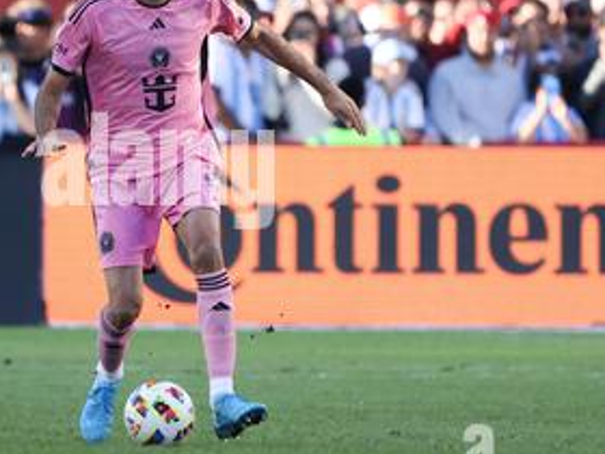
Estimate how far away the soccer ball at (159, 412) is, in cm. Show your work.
Edge pixels: (123, 412), (195, 412)
True size: about 32.3 cm
Size in pixels = 195 - 123 = 72 px
Focal length: about 2880 px
Depth = focal length * true size / size in pixels = 2880 * 32.3 / 72 = 1292.0 cm
